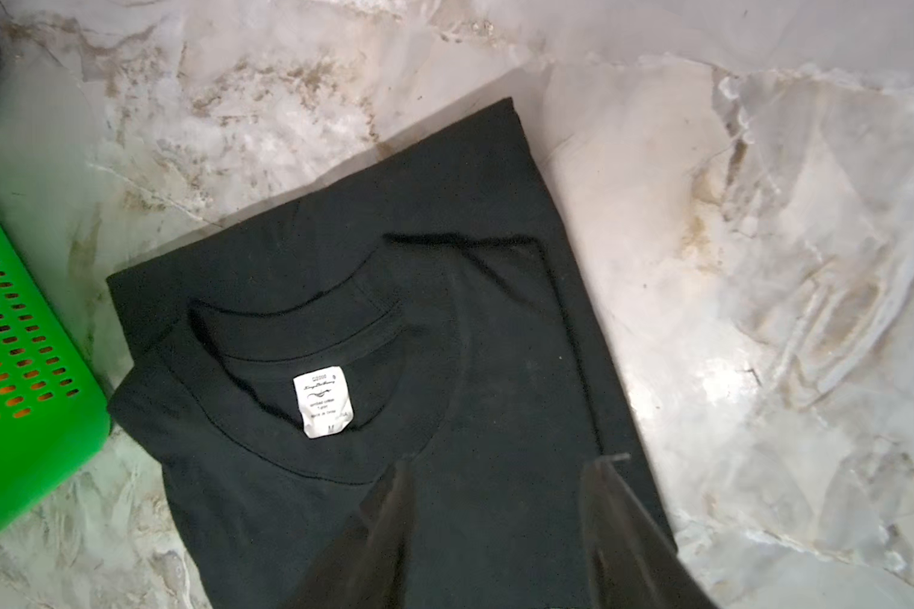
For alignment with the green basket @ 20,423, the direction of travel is left.
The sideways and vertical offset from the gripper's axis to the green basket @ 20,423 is 272 mm left and 95 mm down.
